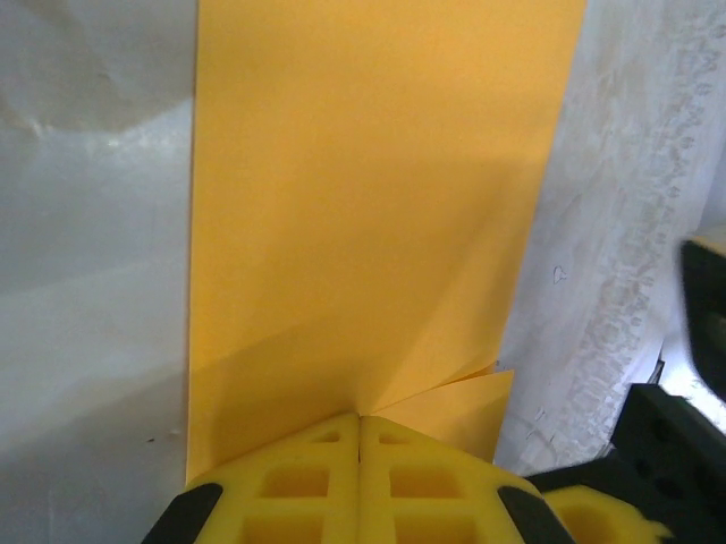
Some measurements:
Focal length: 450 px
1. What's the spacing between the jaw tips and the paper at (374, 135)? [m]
approx. 0.061 m
